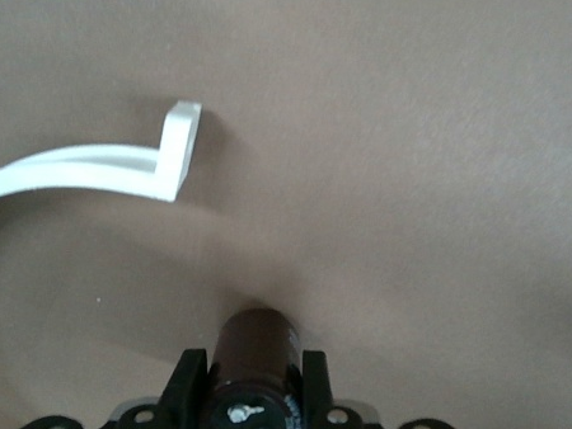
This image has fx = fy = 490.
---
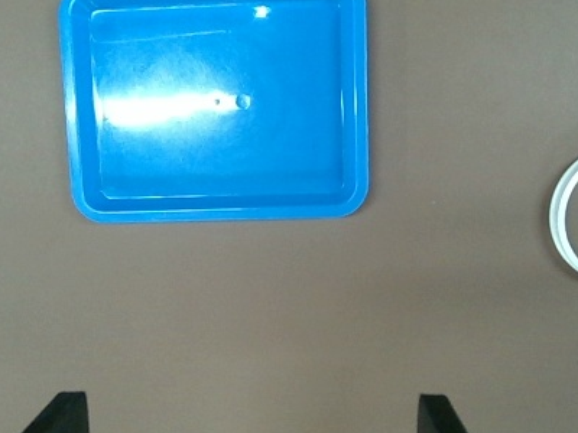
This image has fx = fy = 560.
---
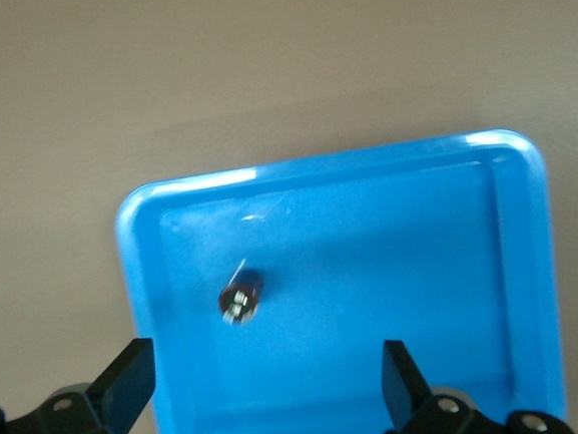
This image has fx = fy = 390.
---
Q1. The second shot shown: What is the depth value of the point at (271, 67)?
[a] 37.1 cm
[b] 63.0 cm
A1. b

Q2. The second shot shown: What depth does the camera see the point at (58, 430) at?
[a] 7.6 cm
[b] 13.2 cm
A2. b

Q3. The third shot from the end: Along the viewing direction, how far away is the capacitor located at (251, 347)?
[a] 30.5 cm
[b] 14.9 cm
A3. b

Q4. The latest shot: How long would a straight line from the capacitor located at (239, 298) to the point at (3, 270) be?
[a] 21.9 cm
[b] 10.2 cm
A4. a

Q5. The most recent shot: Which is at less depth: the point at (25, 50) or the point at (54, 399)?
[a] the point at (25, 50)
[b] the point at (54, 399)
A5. b

